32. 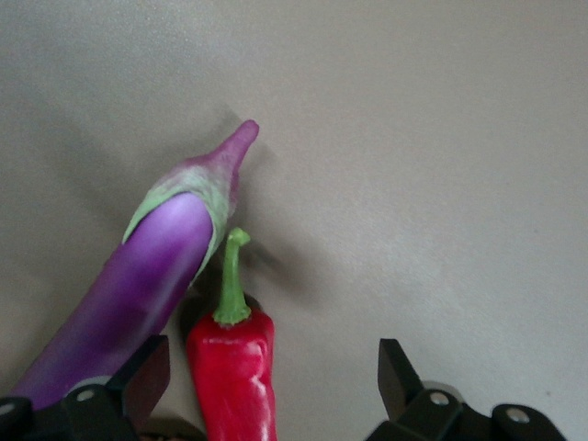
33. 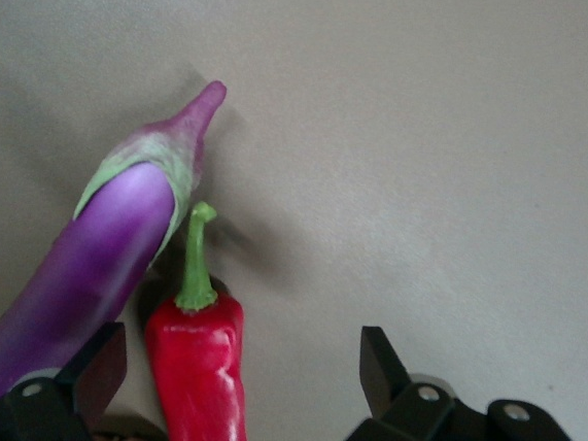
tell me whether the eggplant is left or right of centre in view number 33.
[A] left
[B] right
A

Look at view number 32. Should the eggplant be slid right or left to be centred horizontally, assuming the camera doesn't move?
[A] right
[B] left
A

